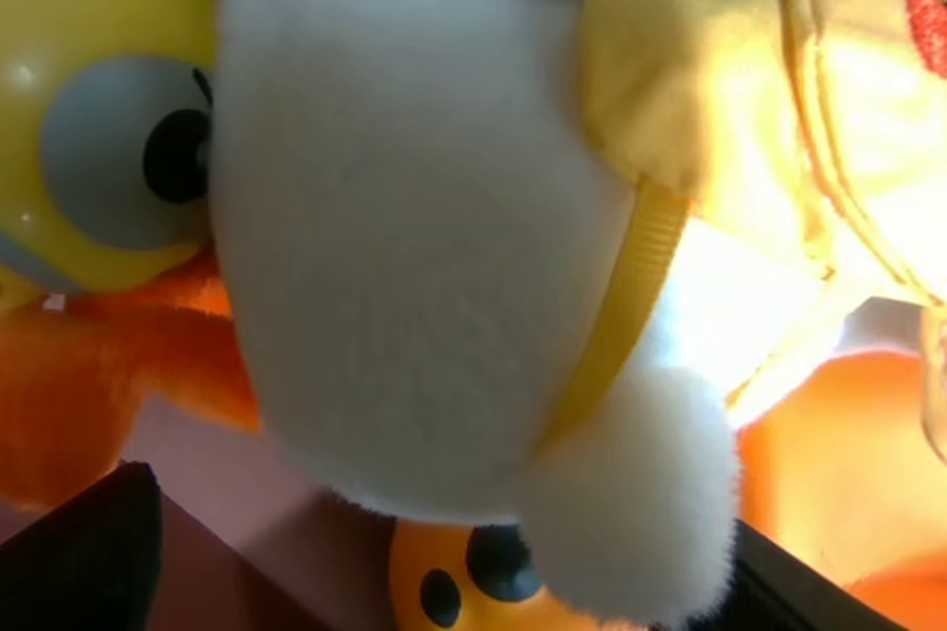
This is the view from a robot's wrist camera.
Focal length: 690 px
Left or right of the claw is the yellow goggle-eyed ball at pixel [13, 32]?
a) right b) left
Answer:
b) left
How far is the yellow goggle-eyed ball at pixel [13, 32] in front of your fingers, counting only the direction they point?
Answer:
0.2 inches
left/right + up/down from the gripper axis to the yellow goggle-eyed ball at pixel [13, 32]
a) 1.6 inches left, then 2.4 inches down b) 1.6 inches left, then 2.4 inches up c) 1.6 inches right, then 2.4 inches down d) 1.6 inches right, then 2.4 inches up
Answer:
b) 1.6 inches left, then 2.4 inches up
